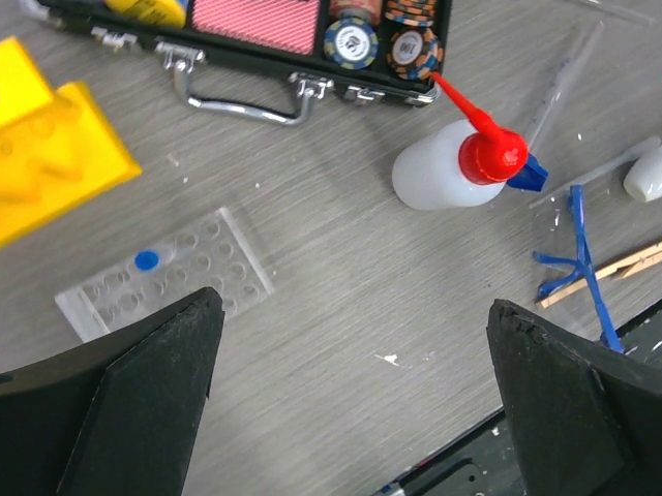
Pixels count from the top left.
For someone facing the lens head-on, which arm, left or right, could reach the yellow plastic tube rack at (26, 154) without crossing their body?
Right
If the gripper slid straight sideways into the red-capped white squeeze bottle at (455, 167), which side of the red-capped white squeeze bottle at (455, 167), as the camera sees it, would take the hit, left or right?
Left
